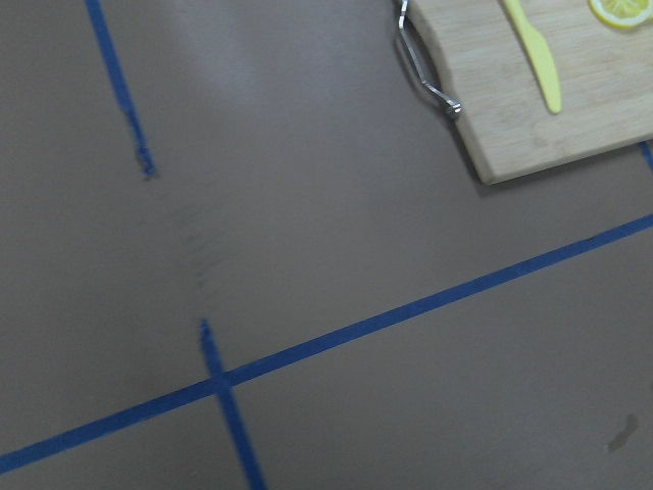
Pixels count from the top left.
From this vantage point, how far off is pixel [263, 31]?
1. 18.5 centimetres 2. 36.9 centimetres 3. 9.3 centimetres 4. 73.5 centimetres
2
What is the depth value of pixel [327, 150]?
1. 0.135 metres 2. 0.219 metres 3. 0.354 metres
3
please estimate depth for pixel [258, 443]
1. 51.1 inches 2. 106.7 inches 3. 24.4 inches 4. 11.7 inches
4
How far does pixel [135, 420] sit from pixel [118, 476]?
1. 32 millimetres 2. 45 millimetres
1
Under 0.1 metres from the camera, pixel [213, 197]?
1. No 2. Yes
1
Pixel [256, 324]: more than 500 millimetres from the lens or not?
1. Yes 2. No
2
